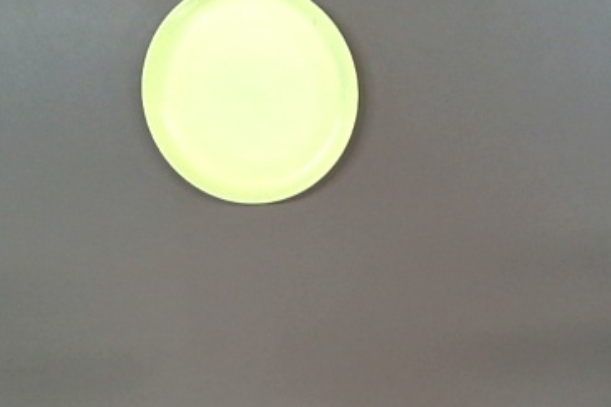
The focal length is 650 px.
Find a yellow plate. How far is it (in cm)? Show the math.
Position in the image: (249, 82)
Edge pixels: (171, 12), (327, 169)
Size in the image = √((327 − 171)² + (169 − 12)²) = 221 px
Actual size ≈ 18.4 cm
Distance = focal length × actual size / size in the image = 650 × 18.4 / 221 = 54.1 cm
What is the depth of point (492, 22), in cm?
54.5
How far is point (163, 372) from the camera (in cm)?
64.1
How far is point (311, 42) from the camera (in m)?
0.55
